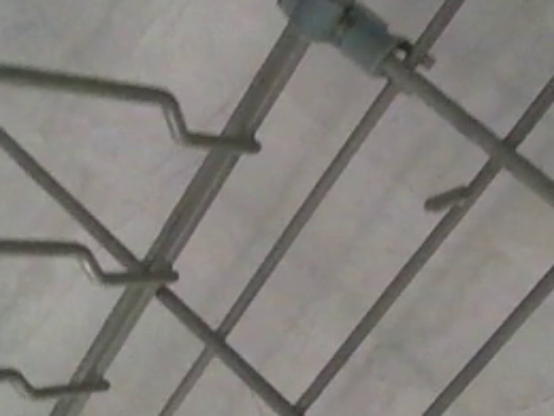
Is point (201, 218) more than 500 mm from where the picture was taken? No
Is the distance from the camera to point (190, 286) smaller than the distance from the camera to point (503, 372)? No
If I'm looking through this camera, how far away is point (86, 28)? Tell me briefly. It's 272 mm away.
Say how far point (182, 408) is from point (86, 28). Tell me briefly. I'd say 127 mm.
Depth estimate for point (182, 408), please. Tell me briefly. The depth is 277 mm.
